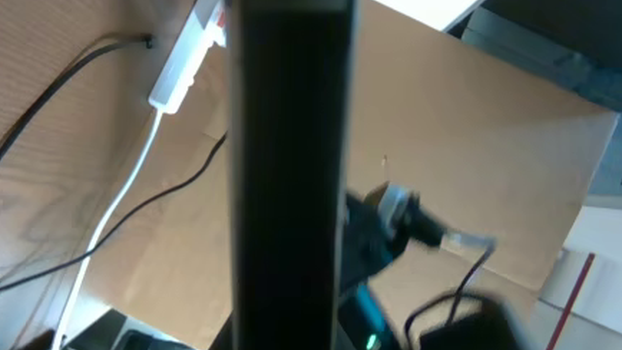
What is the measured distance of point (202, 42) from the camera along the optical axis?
54.6 centimetres

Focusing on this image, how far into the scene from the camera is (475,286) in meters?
0.969

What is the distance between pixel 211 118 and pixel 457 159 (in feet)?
1.686

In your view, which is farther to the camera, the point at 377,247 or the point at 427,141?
the point at 427,141

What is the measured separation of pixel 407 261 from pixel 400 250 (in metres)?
0.665

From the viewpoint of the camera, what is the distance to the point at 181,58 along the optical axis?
1.725 ft

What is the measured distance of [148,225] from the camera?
86.6 centimetres

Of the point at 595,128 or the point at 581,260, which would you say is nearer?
the point at 595,128

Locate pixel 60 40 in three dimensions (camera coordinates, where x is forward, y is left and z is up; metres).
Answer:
(0.305, 0.171, 0.092)

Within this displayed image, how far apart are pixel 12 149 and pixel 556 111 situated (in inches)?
38.67

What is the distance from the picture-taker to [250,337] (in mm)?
56

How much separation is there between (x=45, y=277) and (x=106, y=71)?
0.792 ft

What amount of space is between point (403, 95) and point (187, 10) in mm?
556

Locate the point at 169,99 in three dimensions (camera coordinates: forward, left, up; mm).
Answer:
(537, 166, 89)

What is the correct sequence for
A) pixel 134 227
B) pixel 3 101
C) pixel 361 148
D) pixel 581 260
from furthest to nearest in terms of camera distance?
1. pixel 581 260
2. pixel 361 148
3. pixel 134 227
4. pixel 3 101

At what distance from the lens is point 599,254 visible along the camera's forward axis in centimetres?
283.2

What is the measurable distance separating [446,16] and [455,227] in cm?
42.1

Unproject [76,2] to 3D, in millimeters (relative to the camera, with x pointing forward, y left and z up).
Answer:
(300, 158, 116)

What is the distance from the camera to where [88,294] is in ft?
2.246

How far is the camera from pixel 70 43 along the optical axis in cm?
31.9

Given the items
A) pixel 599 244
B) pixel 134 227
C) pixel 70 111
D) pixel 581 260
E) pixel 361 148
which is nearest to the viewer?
pixel 70 111

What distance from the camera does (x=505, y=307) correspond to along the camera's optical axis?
0.916ft

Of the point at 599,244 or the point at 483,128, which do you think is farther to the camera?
the point at 599,244
